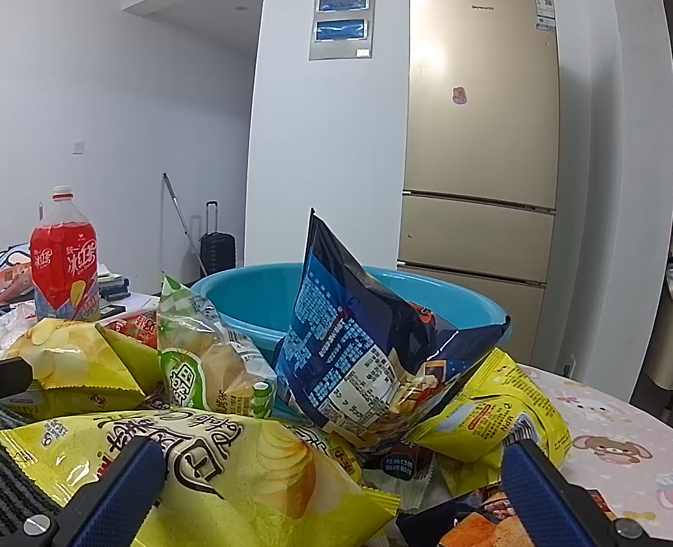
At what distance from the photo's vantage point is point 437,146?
1291mm

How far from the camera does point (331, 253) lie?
185 mm

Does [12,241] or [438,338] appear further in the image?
[12,241]

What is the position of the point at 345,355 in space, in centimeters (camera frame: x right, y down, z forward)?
(0.4, 3.7, 17.9)

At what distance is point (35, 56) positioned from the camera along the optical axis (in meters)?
1.733

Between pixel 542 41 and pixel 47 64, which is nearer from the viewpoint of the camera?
pixel 542 41

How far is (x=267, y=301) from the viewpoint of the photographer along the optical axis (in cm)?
54.4

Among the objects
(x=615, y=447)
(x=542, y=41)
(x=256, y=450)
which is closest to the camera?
(x=256, y=450)

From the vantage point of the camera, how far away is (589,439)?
1.089ft

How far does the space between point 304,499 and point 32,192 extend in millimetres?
2743

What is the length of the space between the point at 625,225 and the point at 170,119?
328.1 cm

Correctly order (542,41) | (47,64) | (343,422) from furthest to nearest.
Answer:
(47,64) > (542,41) > (343,422)

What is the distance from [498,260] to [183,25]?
327.7 centimetres

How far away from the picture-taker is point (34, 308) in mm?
495

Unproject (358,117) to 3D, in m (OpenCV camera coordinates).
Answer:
(0.109, -0.778, 1.886)

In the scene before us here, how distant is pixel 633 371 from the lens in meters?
1.203

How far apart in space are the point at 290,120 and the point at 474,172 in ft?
3.680

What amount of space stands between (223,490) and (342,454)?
0.093m

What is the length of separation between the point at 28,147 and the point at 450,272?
2.519m

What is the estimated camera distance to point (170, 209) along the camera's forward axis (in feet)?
10.687

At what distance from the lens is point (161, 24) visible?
2.673 meters

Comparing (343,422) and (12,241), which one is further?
(12,241)

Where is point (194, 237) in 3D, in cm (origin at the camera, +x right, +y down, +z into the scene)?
(-132.3, -36.2, 360.1)
